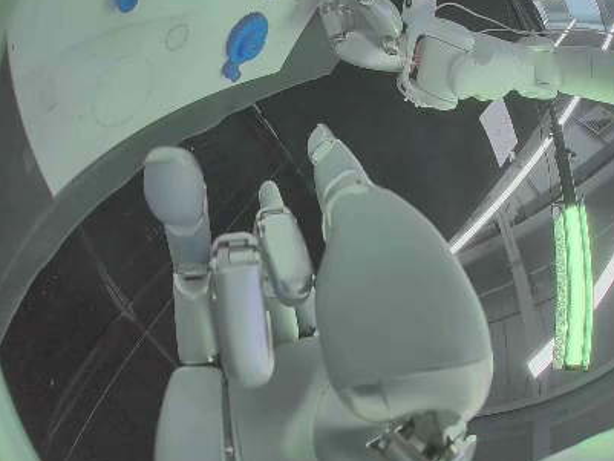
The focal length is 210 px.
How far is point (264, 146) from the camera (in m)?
0.87
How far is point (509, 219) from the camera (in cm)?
250.8
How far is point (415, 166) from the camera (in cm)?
104.3
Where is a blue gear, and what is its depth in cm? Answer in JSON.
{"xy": [248, 37], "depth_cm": 20.0}
